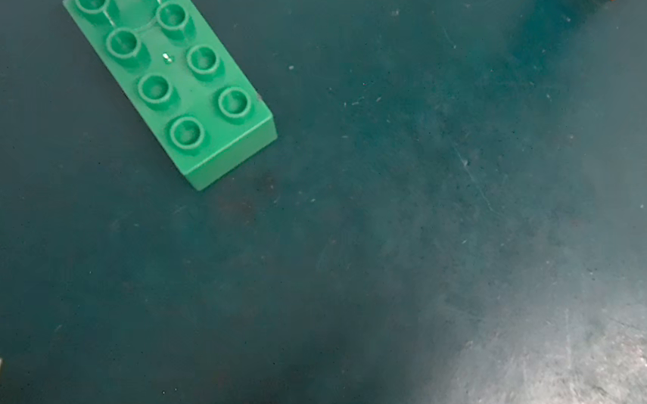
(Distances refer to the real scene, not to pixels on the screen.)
est. distance the point at column 105, row 25 to the point at column 599, row 299:
7 inches
the point at column 126, row 391 ↔ the point at column 639, row 205 distance:
7 inches
estimated 3D distance, the point at column 387, row 378 to the point at column 328, row 315:
1 inch
the point at column 328, row 315 observed depth:
7 inches
